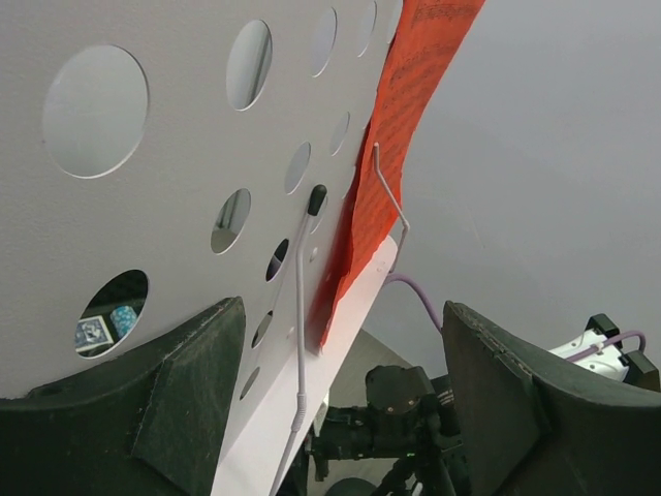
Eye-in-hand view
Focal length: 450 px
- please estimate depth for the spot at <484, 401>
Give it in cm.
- 9.6 centimetres.
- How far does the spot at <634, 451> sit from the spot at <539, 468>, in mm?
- 22 millimetres.
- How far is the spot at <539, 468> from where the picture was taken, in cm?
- 6.9 centimetres.
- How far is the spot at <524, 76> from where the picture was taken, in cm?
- 73.7 centimetres.
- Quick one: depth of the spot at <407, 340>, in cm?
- 101.1 centimetres.
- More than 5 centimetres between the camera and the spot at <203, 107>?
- Yes.
